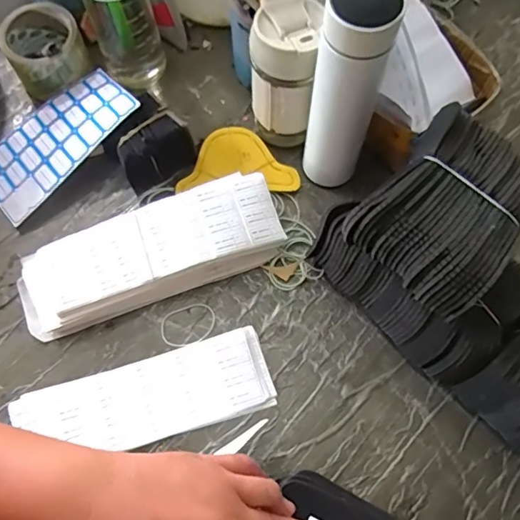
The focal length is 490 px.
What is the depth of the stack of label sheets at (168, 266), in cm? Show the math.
Endpoints: (21, 299), (275, 210)
Actual span ≈ 29.7 cm
Apparent span = sqrt((275 - 21)^2 + (299 - 210)^2) = 269 px
Distance = focal length * actual span / apparent span = 490 * 29.7 / 269 = 54.1 cm
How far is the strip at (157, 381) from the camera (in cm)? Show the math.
Endpoints: (11, 425), (260, 350)
Actual span ≈ 27.4 cm
Apparent span = sqrt((260 - 11)^2 + (425 - 350)^2) = 260 px
Distance = focal length * actual span / apparent span = 490 * 27.4 / 260 = 51.6 cm
